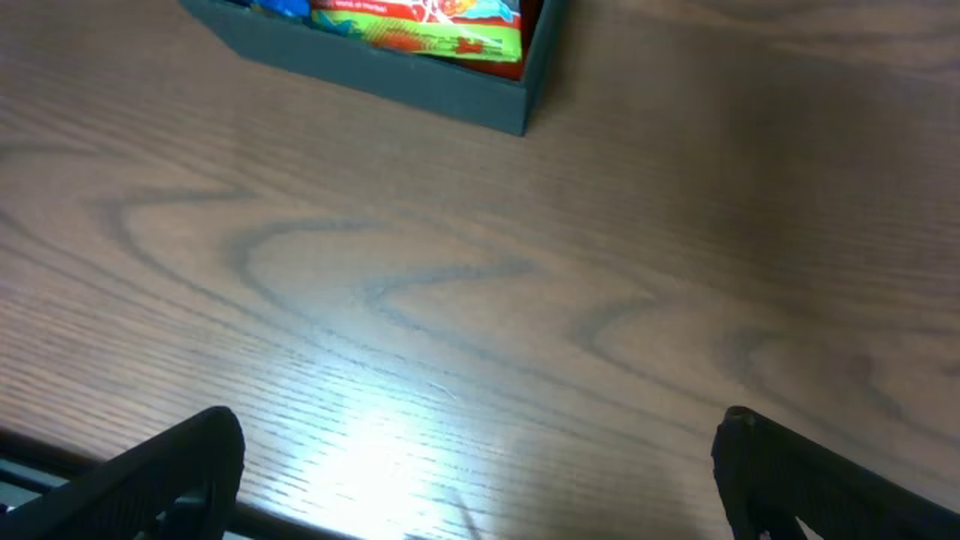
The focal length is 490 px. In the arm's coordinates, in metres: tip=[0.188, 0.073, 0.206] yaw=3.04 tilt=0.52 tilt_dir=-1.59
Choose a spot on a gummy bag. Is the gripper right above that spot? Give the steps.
Gummy bag: pixel (461, 29)
Going straight down, the gripper lands at: (494, 353)
Gap right in the image ~ -0.015 m
Gap up in the image ~ 0.162 m
Image right, in the arm's axes = (cos(yaw), sin(yaw)) = (cos(3.04), sin(3.04)) = (-0.995, 0.101)
Image up, in the arm's axes = (-sin(yaw), cos(yaw)) = (-0.101, -0.995)
Move = gap right * image right + gap up * image up = -0.015 * (-0.995, 0.101) + 0.162 * (-0.101, -0.995) = (-0.001, -0.163) m
New position = tip + move = (0.188, 0.073) + (-0.001, -0.163) = (0.187, -0.090) m
Length of the move = sqrt((-0.001)**2 + (-0.163)**2) = 0.163 m
Lined up (within 0.02 m)? 0.163 >= 0.02, so no
